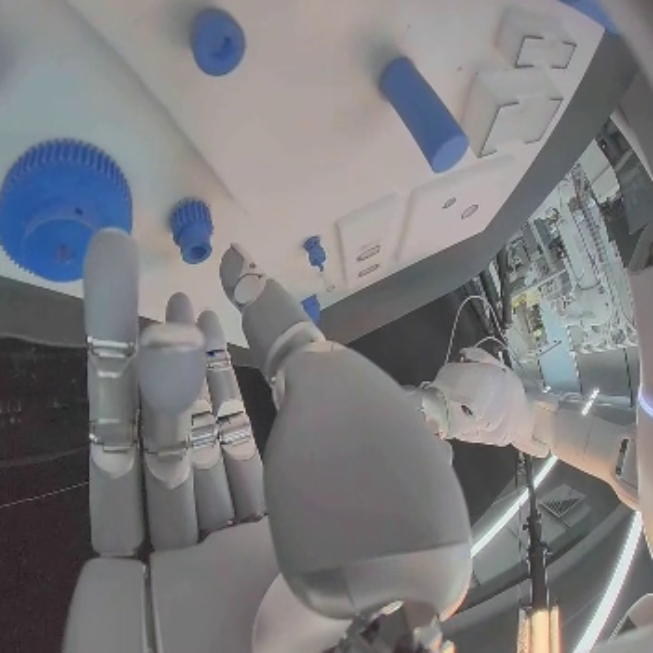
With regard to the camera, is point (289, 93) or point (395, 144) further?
point (395, 144)

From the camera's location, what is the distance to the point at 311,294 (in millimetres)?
295

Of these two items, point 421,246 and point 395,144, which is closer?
point 395,144

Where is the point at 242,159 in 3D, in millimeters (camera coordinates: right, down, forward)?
(-33, -58, 95)

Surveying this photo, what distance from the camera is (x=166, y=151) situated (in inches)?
3.27

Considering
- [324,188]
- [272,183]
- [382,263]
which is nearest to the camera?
[272,183]

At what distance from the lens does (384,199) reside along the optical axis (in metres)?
0.187

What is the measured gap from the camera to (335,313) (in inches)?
16.11

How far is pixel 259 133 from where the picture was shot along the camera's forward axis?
88mm

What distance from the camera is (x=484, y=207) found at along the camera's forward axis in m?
0.255

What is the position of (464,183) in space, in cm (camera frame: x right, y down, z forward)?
(12.0, -10.0, 19.3)

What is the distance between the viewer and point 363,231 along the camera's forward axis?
0.206m

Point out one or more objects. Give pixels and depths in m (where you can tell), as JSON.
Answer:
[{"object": "blue gear", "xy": [64, 203]}, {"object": "small blue peg", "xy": [190, 226], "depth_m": 0.107}]

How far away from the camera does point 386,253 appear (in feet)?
0.867

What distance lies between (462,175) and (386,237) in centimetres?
8.2

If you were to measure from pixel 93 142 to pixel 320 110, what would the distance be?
89mm

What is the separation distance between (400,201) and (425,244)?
0.103 meters
